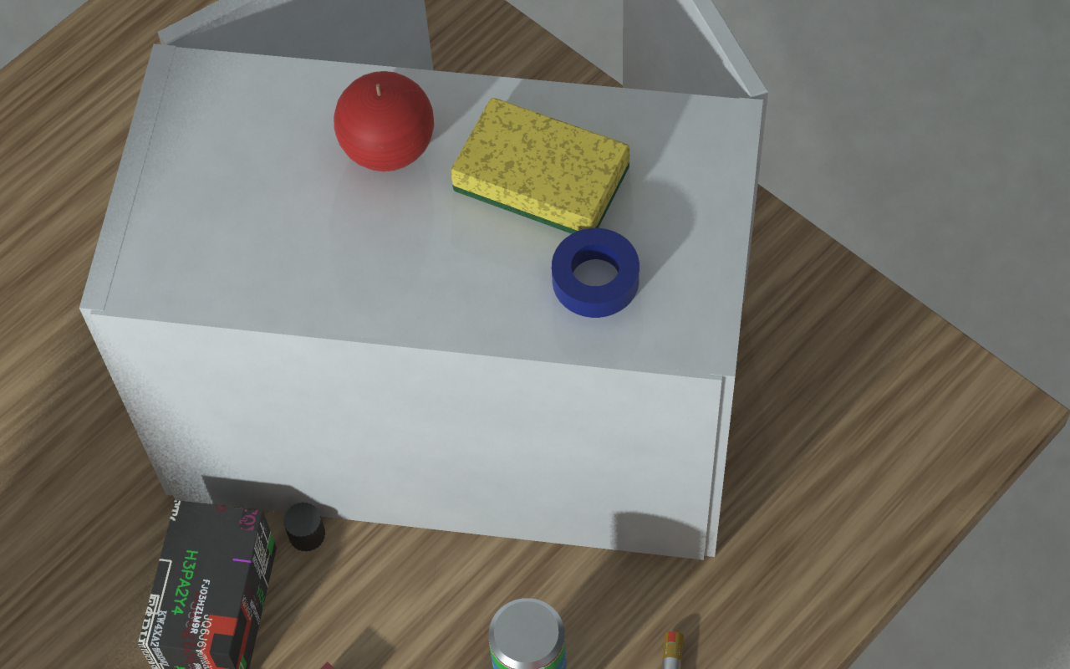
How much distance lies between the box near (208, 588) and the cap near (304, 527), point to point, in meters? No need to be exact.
~0.1 m
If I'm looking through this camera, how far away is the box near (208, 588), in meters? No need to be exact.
~1.5 m
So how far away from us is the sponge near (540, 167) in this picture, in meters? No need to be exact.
~1.4 m
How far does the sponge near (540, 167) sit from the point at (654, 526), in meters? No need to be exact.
~0.3 m
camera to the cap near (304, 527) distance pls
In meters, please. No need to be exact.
~1.6 m
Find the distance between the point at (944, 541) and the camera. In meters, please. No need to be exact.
~1.6 m
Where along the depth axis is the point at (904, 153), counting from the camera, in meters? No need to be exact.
~2.5 m
